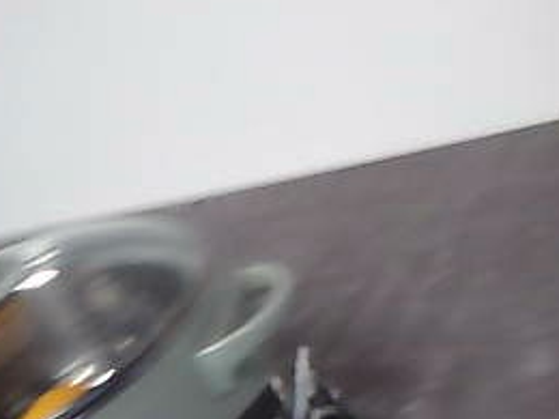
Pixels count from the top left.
> Is the camera closer to the surface at (160,188) than to the surface at (132,392)?
no
> Guess how far the surface at (557,385) is from the lens. No need to be exact. Write numbers in words.
twenty inches
> Work out how far the surface at (529,3) is from the camera's viewpoint. No need to be exact. Write numbers in words.
thirty inches
> Estimate how far the surface at (529,3) lies from the surface at (557,385) in the physical scene. No need to be exact. Write numbers in words.
fourteen inches
